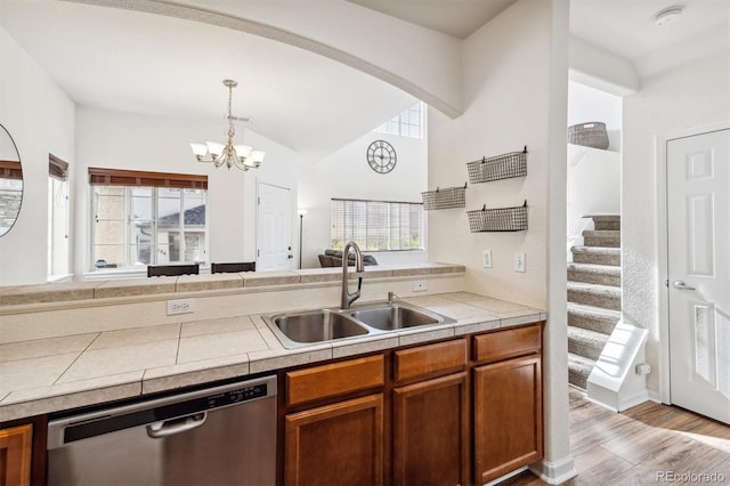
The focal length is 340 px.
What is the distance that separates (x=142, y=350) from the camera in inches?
47.5

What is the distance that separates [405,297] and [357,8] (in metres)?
1.74

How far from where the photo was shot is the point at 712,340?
90.4 inches

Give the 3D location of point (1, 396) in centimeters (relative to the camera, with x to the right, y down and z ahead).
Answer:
(-95, 40, 87)

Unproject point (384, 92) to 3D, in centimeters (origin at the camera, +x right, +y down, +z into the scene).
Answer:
(21, -160, 357)

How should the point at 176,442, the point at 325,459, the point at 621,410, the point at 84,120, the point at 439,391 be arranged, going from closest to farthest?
the point at 176,442 → the point at 325,459 → the point at 439,391 → the point at 621,410 → the point at 84,120

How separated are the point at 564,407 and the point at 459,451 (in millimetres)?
707

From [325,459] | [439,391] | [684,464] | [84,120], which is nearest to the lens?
[325,459]

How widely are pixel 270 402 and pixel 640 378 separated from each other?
290cm

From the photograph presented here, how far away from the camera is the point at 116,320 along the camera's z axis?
146cm

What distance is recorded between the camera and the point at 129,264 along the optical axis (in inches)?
174

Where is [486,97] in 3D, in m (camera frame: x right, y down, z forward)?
(0.78, -0.93, 2.15)

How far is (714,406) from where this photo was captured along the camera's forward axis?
2285 millimetres

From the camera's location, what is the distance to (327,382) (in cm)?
125

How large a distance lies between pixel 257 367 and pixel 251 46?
263cm

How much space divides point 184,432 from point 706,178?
3.34 m

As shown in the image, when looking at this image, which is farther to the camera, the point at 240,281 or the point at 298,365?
the point at 240,281

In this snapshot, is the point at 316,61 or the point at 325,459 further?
the point at 316,61

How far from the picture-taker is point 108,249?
171 inches

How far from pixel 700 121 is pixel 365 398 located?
117 inches

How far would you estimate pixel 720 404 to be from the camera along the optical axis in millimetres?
2258

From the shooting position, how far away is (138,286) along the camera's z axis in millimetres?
1492
